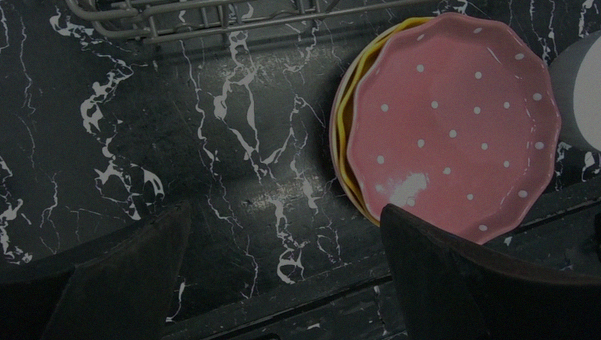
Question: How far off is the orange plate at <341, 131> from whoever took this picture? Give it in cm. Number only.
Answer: 25.7

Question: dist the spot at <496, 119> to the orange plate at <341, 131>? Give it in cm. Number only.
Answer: 14.8

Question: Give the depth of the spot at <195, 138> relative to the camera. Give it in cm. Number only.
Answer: 28.3

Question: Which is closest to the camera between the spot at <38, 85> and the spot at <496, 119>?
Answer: spot at <38, 85>

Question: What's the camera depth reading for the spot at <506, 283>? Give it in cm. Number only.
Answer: 6.5

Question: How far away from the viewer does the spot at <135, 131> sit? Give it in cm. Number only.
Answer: 27.0

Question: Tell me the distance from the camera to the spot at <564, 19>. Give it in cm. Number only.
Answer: 35.6

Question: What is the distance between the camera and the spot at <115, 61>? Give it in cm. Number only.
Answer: 26.0

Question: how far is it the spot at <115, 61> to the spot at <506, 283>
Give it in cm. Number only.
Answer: 29.8

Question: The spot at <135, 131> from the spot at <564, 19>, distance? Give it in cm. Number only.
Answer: 45.4

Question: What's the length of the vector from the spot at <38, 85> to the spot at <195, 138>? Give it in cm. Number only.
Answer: 12.9

